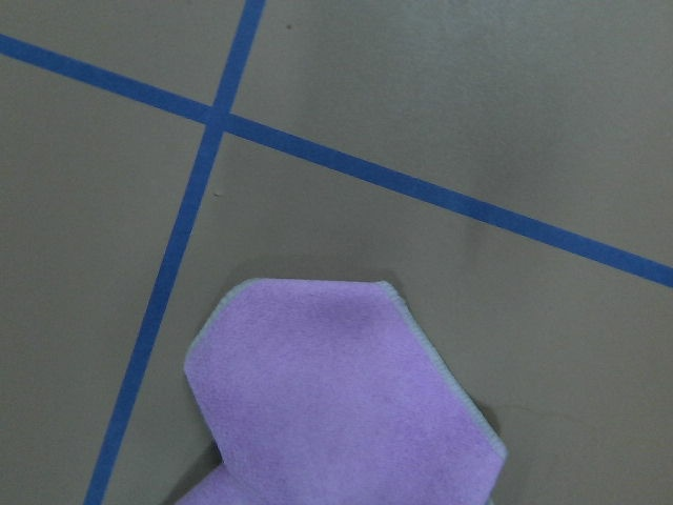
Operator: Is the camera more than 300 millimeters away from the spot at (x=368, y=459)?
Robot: No
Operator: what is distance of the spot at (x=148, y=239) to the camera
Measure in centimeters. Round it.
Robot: Approximately 26 centimeters.
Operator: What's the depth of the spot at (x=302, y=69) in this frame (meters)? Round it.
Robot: It's 0.25 meters away.
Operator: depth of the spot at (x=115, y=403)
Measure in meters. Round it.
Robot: Looks like 0.27 meters.
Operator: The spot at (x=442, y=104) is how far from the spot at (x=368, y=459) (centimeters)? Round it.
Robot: I get 19 centimeters.
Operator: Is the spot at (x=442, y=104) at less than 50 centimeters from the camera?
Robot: Yes
